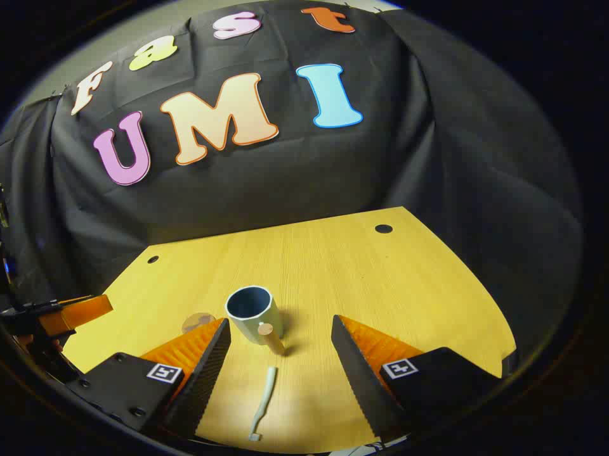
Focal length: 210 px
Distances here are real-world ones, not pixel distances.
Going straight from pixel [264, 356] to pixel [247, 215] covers 21.3 inches.
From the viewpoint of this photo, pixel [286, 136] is 23.3 inches away.
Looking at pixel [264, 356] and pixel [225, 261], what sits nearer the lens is pixel [264, 356].
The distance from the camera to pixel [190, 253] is 24.3 inches.
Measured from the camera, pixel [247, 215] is 27.5 inches away.
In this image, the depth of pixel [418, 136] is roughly 23.5 inches.
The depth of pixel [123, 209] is 22.2 inches.
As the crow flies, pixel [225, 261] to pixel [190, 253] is 7.2 inches.
